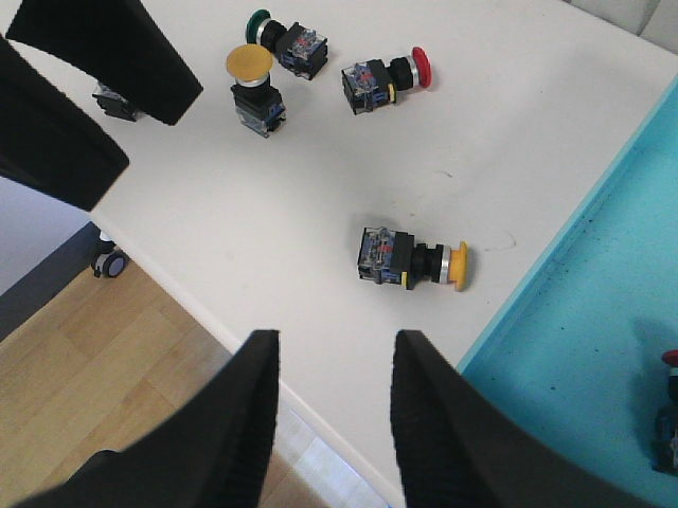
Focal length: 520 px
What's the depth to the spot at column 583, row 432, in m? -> 0.352 metres from the camera.
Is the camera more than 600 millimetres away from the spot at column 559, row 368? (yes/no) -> no
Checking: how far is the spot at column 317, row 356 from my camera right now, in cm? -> Its depth is about 39.0 centimetres.
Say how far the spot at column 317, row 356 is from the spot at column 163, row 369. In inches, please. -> I get 32.8 inches.
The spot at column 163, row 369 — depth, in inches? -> 44.1 inches, roughly.
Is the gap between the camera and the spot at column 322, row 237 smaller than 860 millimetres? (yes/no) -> yes
